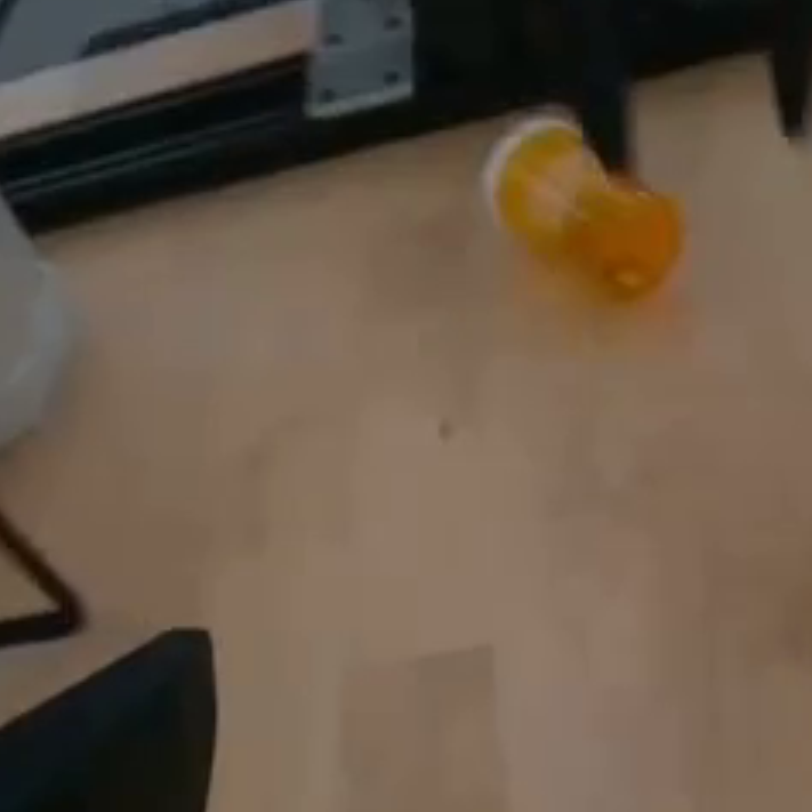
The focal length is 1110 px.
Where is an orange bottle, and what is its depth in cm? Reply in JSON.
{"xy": [591, 217], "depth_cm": 38.5}
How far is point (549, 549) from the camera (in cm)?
33.8
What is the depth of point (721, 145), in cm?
44.9
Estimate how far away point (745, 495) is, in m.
0.333
